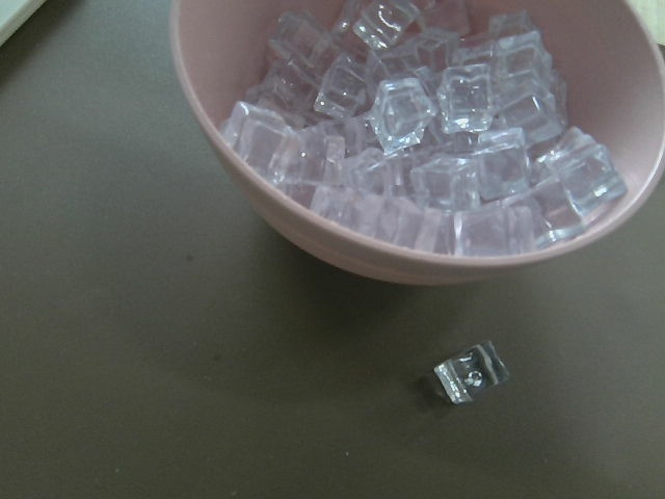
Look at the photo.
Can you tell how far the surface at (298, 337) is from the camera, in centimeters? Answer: 22.9 cm
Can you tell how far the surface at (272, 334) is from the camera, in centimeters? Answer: 22.8 cm
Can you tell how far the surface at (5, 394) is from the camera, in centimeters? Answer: 20.5 cm
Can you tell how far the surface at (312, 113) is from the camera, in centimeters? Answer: 22.8 cm
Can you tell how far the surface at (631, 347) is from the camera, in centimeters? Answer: 24.7 cm
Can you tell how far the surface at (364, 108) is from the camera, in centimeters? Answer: 23.0 cm
